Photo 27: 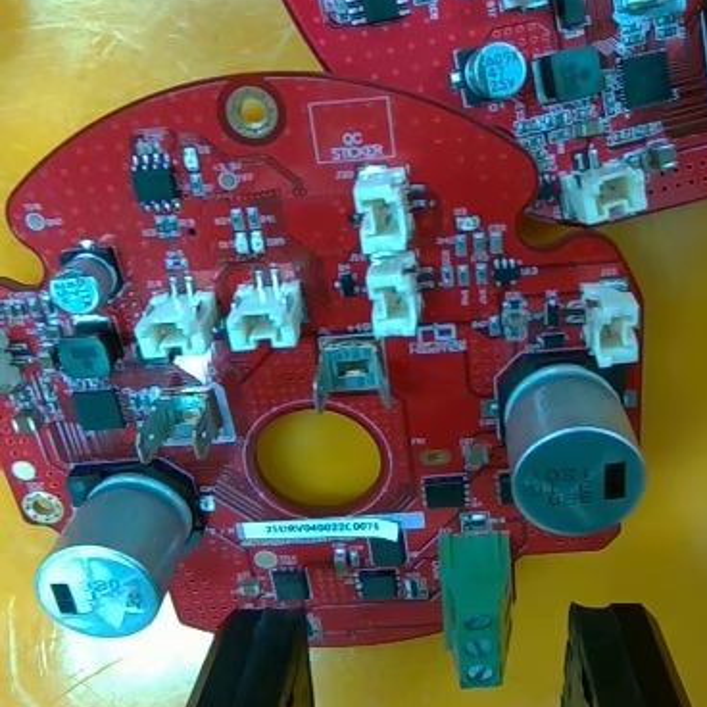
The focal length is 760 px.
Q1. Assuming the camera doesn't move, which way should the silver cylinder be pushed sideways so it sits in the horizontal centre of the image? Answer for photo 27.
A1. Left

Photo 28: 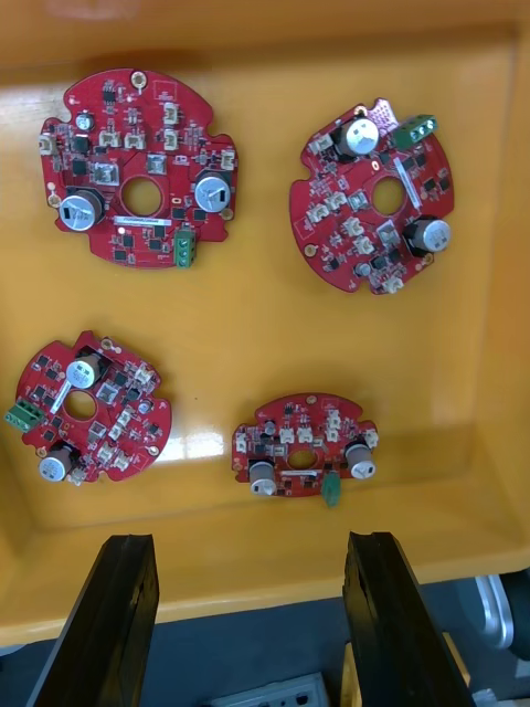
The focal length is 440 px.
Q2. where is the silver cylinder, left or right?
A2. Left

